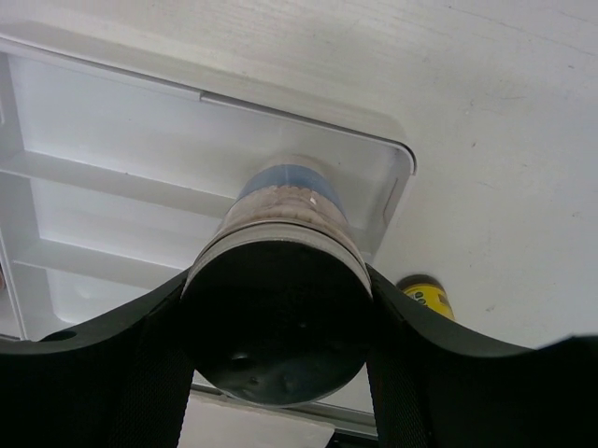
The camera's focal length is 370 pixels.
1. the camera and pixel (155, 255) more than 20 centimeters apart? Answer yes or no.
Yes
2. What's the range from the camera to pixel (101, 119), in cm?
24.8 centimeters
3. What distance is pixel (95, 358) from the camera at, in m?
0.066 meters
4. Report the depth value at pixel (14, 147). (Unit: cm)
25.4 centimeters
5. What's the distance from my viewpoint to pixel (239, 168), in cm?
26.2 centimeters
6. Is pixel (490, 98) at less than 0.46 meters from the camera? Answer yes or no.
Yes
